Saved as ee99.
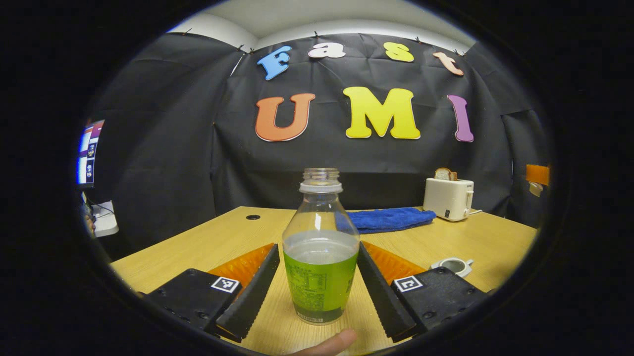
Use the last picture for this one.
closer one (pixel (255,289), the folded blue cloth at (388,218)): pixel (255,289)
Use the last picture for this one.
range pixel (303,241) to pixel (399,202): 24.1 inches
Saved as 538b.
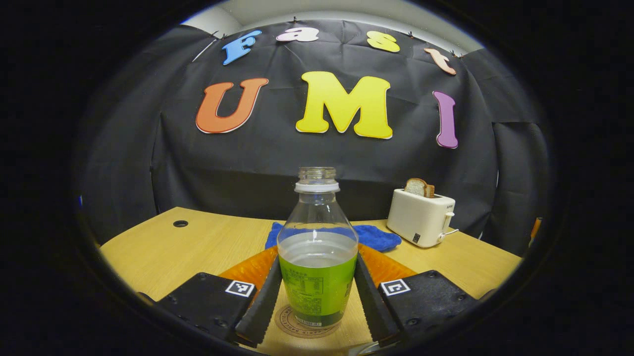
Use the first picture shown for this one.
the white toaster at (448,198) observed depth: 15.4 inches
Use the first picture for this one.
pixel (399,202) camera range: 23.6 inches
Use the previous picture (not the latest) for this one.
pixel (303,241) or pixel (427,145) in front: pixel (303,241)
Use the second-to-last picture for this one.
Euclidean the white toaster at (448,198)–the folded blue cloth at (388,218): 9.4 inches
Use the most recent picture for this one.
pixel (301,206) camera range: 4.4 inches
